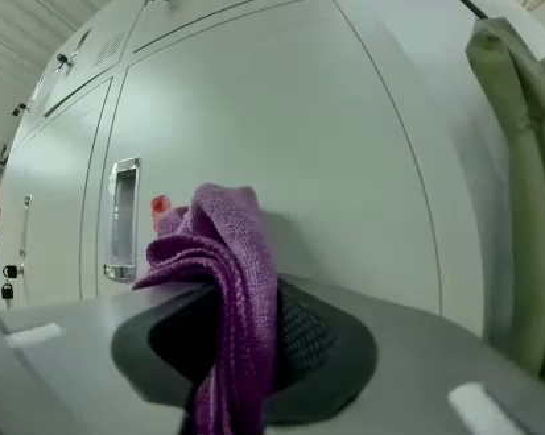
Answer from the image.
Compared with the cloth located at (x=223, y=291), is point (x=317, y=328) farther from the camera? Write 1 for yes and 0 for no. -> 0
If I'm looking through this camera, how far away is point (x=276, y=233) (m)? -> The depth is 0.125 metres.
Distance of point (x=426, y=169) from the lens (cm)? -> Around 10.9 centimetres.
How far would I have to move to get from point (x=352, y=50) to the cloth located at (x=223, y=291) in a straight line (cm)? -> roughly 19.2 centimetres
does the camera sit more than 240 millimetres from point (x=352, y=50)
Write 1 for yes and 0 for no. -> 0
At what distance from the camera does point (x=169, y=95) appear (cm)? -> Roughly 15.2 centimetres from the viewpoint.
